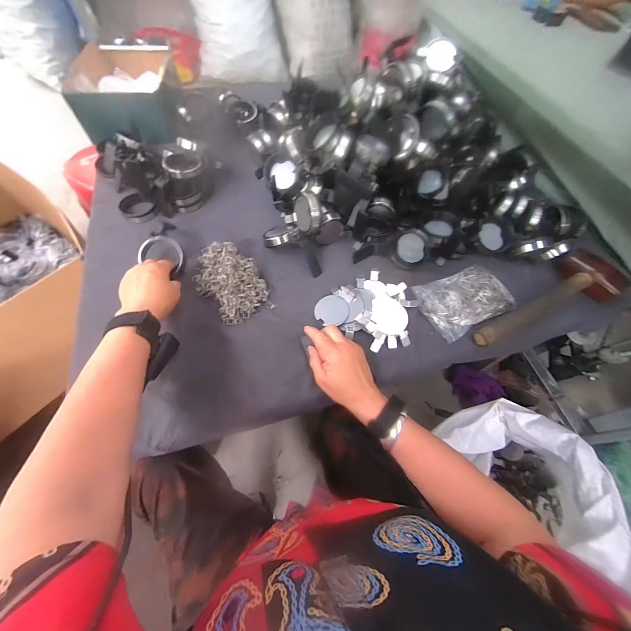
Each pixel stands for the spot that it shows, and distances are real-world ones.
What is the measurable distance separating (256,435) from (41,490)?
642mm

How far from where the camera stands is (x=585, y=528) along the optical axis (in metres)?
0.466

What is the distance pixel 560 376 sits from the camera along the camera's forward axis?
80.8cm

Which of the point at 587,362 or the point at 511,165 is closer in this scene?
the point at 511,165

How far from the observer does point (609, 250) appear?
0.568 meters

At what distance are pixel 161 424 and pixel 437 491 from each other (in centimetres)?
36.3

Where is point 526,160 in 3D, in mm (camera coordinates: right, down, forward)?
(444, -326, 581)

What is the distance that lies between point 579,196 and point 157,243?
84.0 centimetres

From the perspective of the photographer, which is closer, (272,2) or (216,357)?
(216,357)

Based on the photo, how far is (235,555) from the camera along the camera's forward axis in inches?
15.74

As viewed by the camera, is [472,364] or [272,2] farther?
[272,2]

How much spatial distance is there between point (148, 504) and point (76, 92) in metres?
0.828

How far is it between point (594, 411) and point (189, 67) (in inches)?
109.70

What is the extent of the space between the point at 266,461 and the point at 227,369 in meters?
0.492

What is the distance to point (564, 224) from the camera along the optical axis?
516mm

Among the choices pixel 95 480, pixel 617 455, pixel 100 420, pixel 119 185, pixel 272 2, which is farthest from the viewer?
pixel 272 2

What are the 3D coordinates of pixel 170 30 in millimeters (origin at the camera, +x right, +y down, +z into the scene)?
(-886, -1738, 1678)

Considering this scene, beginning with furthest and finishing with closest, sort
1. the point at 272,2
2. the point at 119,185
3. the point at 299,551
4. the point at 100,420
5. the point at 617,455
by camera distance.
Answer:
the point at 272,2 > the point at 617,455 > the point at 119,185 > the point at 299,551 > the point at 100,420

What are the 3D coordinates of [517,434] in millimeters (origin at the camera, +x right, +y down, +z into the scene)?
(449, 265, 612)

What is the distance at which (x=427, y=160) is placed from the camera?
1.694 ft

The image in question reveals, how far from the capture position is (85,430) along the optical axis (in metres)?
0.242

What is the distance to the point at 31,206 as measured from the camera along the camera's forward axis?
95.1 centimetres

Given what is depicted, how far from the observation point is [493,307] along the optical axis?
1.531 feet
